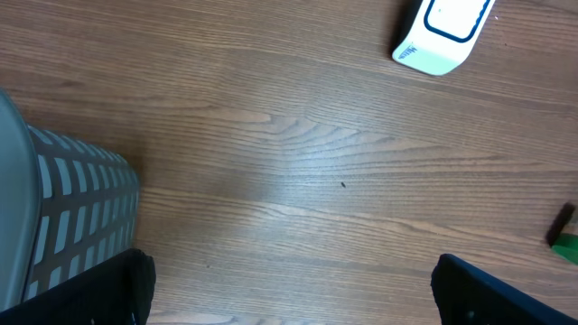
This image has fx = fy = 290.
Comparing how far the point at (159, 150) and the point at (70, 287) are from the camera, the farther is the point at (159, 150).
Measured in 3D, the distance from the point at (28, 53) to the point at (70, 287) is 45.1 cm.
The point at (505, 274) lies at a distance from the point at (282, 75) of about 46.4 cm.
